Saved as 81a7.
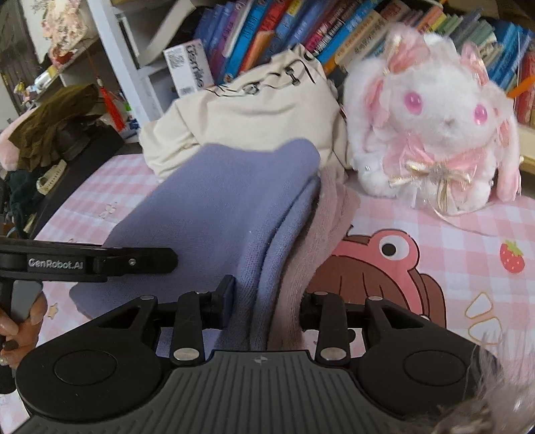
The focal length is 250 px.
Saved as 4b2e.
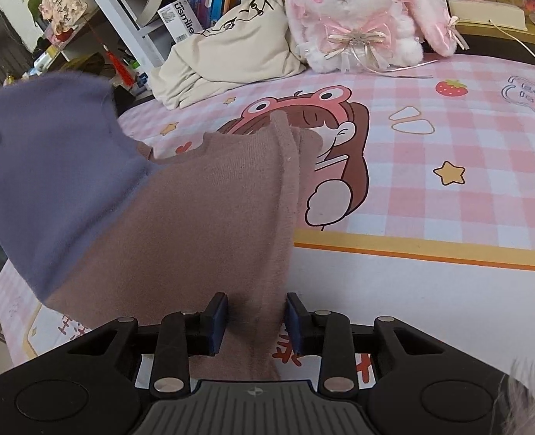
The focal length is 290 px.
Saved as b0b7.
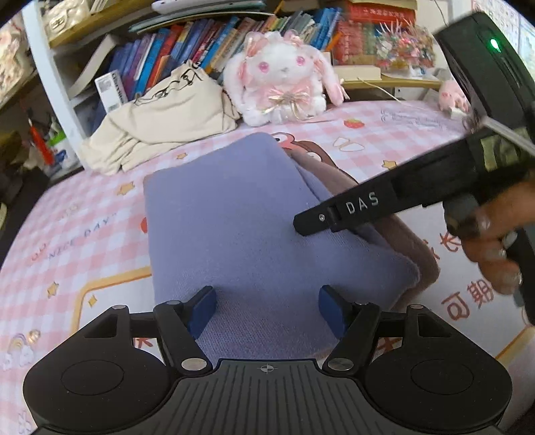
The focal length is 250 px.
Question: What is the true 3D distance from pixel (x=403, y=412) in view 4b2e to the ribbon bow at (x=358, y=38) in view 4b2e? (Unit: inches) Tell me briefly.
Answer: approx 14.3 inches

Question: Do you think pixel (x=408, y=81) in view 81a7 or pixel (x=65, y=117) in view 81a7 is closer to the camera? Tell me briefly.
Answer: Pixel (x=408, y=81) in view 81a7, it seems.

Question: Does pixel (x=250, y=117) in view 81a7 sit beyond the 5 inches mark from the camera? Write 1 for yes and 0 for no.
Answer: 1

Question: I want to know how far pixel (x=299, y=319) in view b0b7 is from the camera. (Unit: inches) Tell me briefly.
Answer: Somewhere near 5.2 inches.

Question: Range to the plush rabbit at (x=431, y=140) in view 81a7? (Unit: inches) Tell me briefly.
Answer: Maybe 6.6 inches.

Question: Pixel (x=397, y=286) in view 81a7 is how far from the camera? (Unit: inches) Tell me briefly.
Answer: Maybe 7.0 inches.

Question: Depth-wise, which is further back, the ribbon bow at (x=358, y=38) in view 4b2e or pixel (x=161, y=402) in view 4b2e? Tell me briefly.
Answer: The ribbon bow at (x=358, y=38) in view 4b2e.

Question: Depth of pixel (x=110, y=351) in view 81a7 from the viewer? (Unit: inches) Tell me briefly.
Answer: It's 2.0 inches away.

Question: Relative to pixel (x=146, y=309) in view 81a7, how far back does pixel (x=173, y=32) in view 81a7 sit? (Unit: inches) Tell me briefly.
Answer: Close to 8.7 inches.

